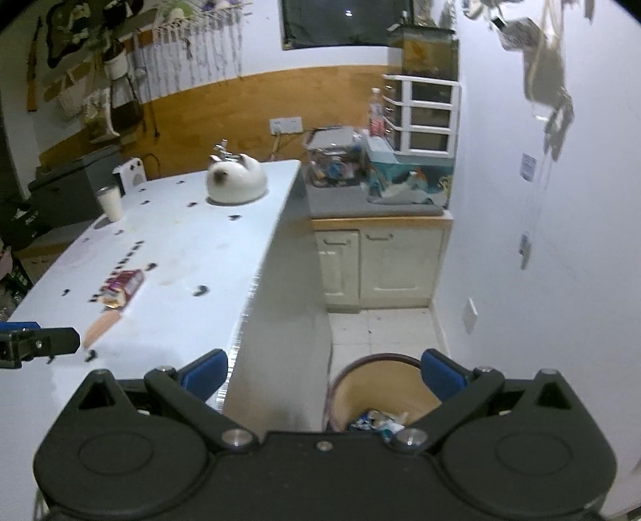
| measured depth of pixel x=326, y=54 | 119.1 cm |
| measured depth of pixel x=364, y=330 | 134.8 cm |
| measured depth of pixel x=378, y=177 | 105.6 cm |
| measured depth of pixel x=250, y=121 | 141.2 cm |
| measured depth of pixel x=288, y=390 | 58.7 cm |
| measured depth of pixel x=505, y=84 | 53.0 cm |
